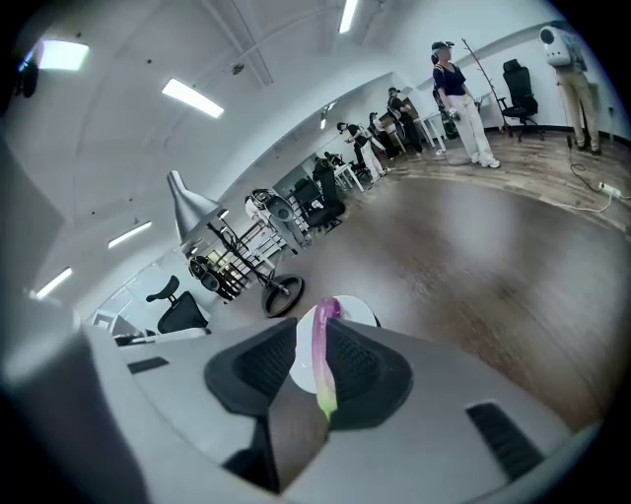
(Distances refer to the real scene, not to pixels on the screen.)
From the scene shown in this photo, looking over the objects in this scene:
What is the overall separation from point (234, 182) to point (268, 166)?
114.7 centimetres

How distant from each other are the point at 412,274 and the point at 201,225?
419mm

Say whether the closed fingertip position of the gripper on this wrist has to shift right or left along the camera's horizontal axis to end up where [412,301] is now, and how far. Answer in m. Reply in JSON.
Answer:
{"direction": "right", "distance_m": 0.140}

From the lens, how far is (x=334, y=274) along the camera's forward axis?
0.346 m

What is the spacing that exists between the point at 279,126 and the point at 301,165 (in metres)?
1.355

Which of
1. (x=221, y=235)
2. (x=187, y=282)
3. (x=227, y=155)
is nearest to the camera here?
(x=221, y=235)

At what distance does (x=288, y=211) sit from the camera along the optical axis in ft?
7.341

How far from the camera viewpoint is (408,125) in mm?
2485

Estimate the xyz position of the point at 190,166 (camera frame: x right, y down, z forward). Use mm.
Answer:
(-3028, -2027, 2746)

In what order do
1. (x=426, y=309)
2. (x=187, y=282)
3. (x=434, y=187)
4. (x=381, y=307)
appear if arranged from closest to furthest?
1. (x=426, y=309)
2. (x=381, y=307)
3. (x=434, y=187)
4. (x=187, y=282)

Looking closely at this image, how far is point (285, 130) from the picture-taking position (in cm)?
287.6

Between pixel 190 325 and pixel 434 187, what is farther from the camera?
pixel 190 325

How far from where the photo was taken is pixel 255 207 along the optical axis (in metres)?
2.114

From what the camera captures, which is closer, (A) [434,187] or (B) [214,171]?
(A) [434,187]

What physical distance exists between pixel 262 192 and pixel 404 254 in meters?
2.410

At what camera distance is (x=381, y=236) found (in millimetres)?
336

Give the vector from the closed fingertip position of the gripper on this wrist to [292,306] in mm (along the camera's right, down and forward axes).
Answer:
(-48, 88, 246)

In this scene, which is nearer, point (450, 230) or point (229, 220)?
point (450, 230)

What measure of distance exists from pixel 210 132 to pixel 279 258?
3492 millimetres

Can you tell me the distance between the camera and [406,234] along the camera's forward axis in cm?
27.9

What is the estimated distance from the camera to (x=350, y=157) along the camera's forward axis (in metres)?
3.950

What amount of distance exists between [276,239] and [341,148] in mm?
3249

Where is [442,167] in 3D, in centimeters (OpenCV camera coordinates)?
(201.0, -129.4, 175.6)

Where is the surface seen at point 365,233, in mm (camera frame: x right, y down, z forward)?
(136, -43, 391)

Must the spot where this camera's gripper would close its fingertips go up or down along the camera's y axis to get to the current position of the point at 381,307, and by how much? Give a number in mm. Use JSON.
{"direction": "down", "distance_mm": 34}

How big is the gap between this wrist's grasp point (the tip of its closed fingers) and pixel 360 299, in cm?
16.1

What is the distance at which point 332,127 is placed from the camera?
3.636 m
